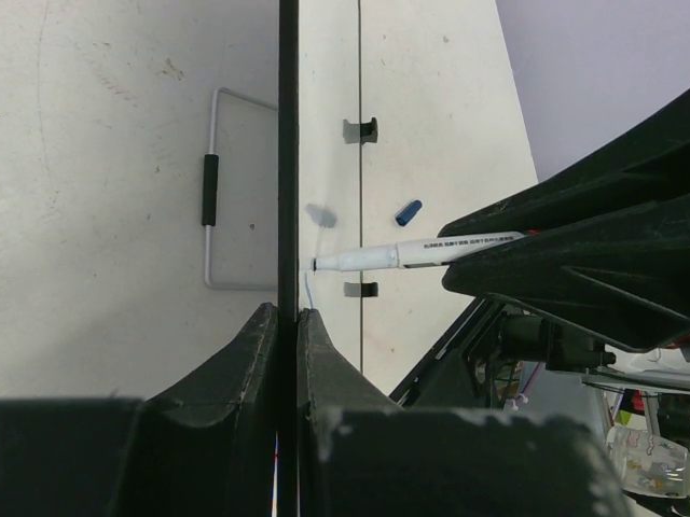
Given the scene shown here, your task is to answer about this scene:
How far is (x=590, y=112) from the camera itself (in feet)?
2.46

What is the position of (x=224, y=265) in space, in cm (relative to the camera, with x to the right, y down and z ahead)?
(-9.1, 0.5, 34.5)

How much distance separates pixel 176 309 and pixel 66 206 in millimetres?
96

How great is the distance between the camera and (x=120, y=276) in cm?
28.6

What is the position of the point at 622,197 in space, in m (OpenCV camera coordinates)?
(0.092, -0.020, 0.162)

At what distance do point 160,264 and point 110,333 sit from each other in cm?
5.5

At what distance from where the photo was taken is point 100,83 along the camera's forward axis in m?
0.28

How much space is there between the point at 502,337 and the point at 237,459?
24.75 inches

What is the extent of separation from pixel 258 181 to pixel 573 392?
74.4cm

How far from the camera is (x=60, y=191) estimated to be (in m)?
0.26

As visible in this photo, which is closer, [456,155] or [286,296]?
[286,296]

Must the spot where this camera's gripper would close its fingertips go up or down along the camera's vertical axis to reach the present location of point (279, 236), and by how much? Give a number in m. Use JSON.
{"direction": "up", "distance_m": 0.025}

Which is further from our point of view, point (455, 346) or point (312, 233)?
point (455, 346)

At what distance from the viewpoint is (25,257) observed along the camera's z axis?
9.75 inches

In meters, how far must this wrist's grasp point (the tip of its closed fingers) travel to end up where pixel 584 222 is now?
0.10

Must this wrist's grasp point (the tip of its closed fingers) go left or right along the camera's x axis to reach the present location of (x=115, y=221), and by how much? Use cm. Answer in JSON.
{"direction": "left", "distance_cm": 12.9}

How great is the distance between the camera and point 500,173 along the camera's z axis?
27.39 inches

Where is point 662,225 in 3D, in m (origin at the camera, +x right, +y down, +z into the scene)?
(0.091, -0.009, 0.140)

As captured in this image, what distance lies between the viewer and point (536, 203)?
0.541 feet

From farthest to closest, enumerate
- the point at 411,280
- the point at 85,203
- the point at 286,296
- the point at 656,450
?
the point at 656,450, the point at 411,280, the point at 85,203, the point at 286,296

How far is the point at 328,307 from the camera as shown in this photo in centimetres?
42.4

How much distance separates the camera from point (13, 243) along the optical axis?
0.801 feet

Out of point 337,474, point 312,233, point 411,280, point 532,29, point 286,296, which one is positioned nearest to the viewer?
point 337,474

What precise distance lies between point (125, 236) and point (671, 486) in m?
1.04

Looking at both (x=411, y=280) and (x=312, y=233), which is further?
(x=411, y=280)

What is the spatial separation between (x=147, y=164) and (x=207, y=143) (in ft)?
0.17

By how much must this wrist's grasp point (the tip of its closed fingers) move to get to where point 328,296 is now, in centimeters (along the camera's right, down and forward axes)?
(0.2, 1.6, 27.6)
